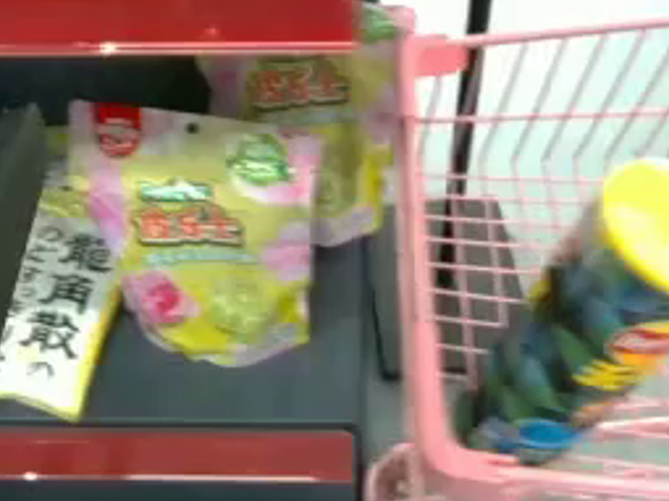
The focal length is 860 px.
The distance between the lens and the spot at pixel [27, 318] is 0.66 meters.
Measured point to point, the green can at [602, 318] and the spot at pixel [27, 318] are 0.45 meters apart.
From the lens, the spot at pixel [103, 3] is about 0.31 meters away.
